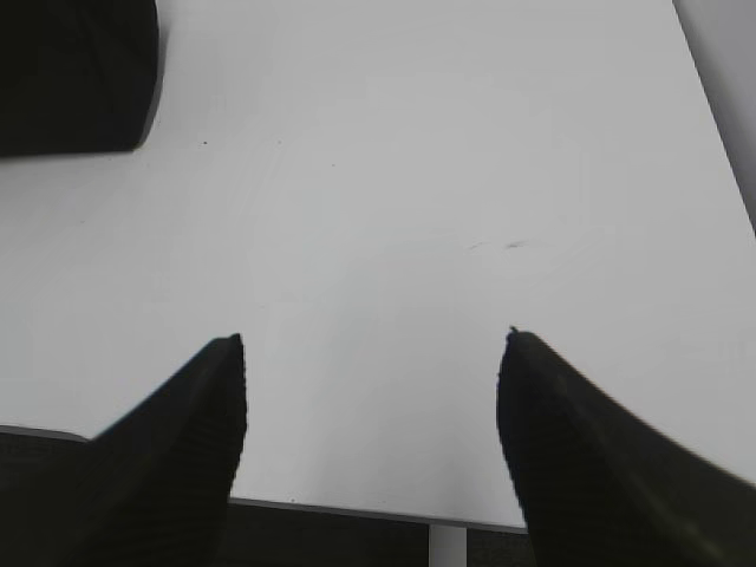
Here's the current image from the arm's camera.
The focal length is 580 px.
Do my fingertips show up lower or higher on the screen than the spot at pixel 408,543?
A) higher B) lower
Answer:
A) higher
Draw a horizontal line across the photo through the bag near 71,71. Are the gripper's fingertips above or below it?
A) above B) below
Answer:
B) below
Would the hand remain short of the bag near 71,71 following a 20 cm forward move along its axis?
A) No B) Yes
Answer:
B) Yes
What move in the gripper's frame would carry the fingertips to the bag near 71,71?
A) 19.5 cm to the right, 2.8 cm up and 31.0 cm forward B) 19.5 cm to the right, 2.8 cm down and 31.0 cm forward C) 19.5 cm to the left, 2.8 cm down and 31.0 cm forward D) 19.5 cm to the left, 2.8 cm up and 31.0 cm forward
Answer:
D) 19.5 cm to the left, 2.8 cm up and 31.0 cm forward
